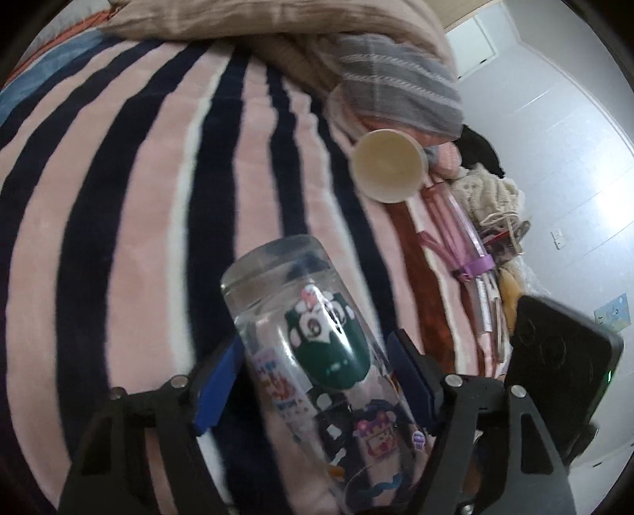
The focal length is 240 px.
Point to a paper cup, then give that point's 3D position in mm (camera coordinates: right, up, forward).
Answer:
(388, 166), at (77, 108, 234)

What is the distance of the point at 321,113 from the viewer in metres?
0.312

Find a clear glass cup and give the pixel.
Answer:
[313, 348]

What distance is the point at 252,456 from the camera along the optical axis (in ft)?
0.307

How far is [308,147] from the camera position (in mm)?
233

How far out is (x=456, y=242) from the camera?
1.288 ft

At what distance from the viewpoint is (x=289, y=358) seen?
0.295 ft

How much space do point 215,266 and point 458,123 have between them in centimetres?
44.9

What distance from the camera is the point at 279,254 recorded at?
4.09 inches

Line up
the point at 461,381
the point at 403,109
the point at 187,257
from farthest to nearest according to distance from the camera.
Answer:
the point at 403,109
the point at 187,257
the point at 461,381

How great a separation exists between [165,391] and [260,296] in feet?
0.182

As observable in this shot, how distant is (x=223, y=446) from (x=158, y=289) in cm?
8.3

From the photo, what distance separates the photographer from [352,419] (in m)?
0.082

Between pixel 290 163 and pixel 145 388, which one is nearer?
pixel 145 388

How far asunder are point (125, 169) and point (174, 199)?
4.1 cm

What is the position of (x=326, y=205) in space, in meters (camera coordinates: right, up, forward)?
(0.009, 0.056, 0.212)

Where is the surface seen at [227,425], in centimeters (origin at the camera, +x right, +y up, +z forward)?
(-4.3, -7.6, 9.4)

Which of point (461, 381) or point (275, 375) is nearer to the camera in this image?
point (461, 381)

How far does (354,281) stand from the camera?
0.190 meters
